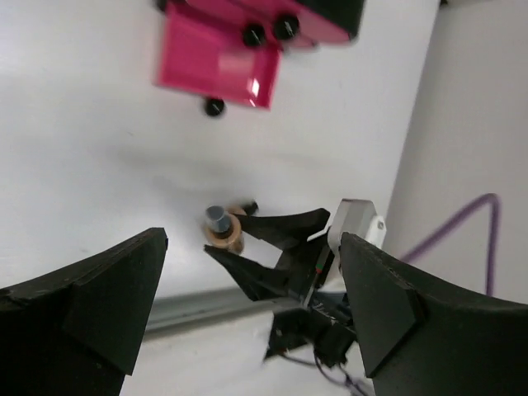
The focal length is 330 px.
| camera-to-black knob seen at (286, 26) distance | 32.4 centimetres |
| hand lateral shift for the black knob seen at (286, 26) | 2.7 centimetres right |
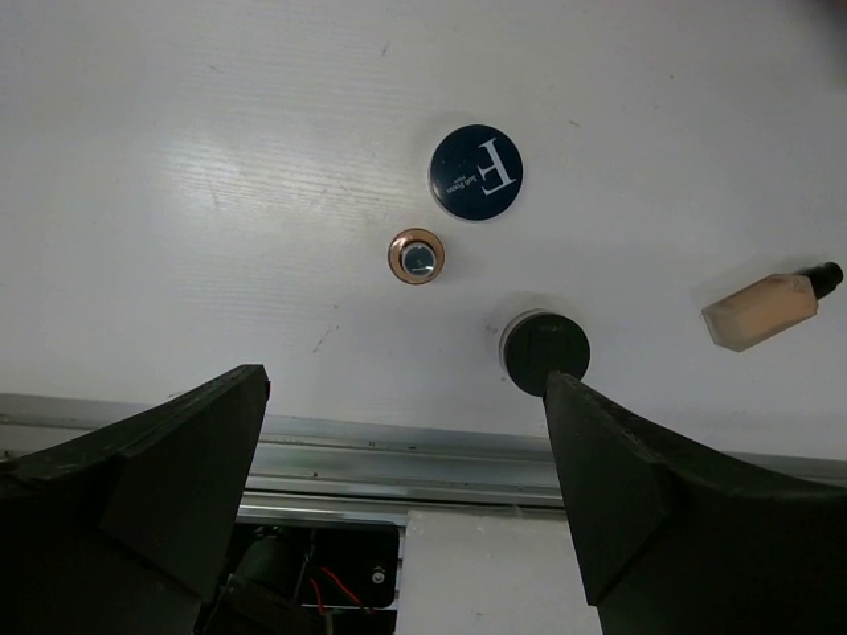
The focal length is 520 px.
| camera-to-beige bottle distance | 37.2 centimetres |
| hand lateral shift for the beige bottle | 26.3 centimetres right |
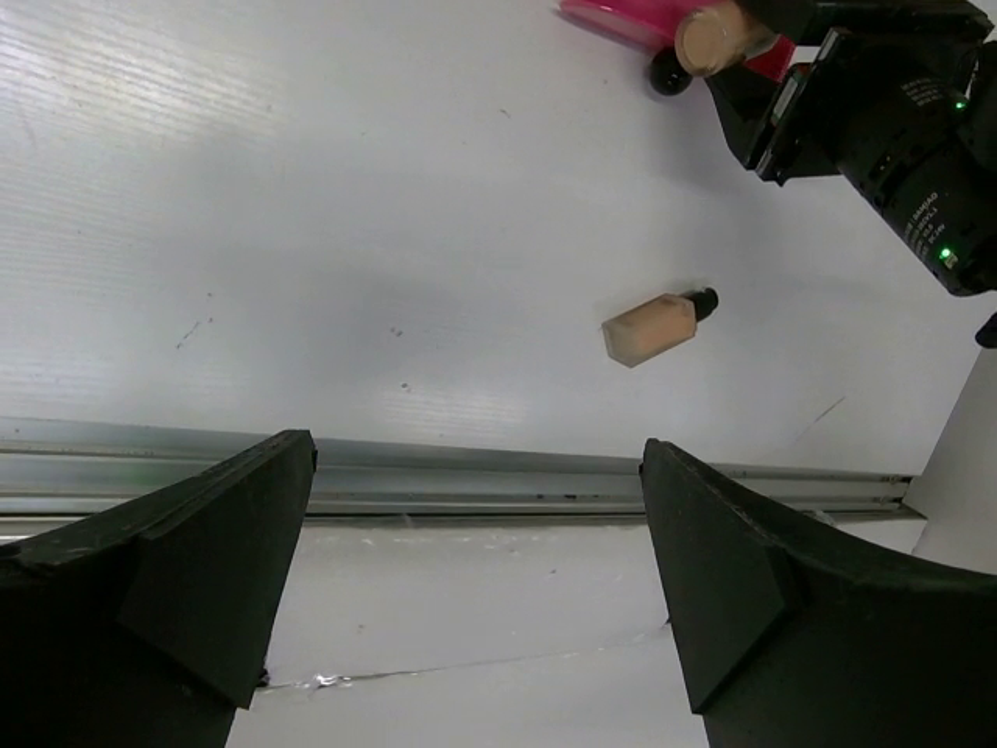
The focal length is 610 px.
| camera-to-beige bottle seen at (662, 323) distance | 47.3 centimetres |
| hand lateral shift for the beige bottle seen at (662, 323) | 13.1 centimetres right |
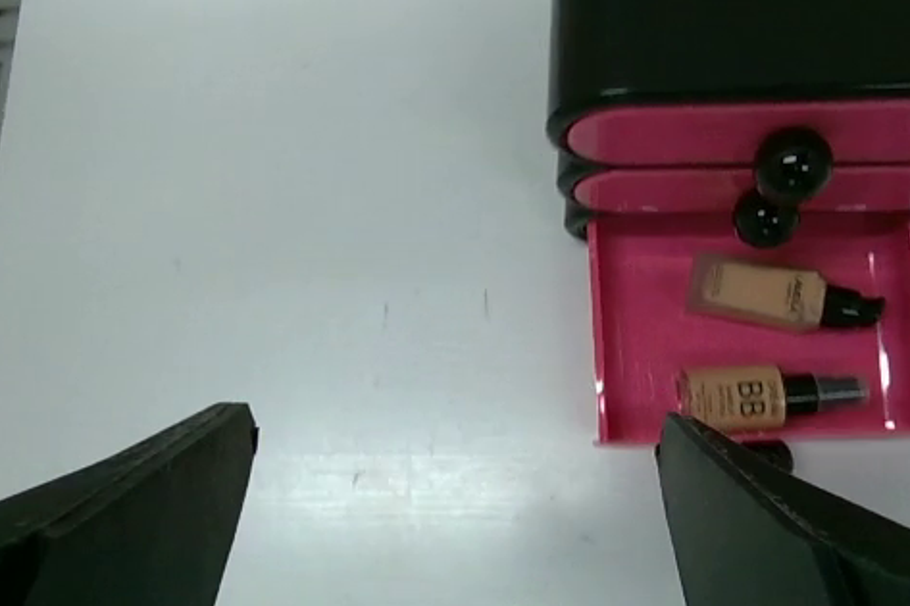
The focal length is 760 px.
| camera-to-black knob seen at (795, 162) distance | 29.3 centimetres |
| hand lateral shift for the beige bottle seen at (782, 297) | 16.4 centimetres right |
